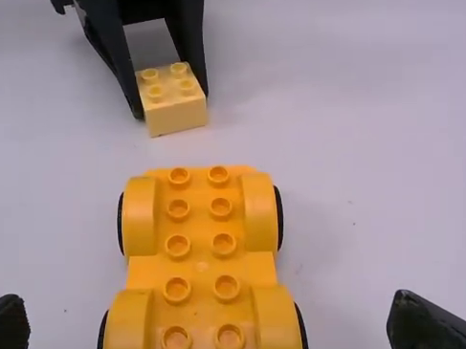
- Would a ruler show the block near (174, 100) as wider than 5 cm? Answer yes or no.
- No
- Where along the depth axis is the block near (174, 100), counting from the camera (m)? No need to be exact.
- Measured from the camera, the block near (174, 100) is 0.19 m away.
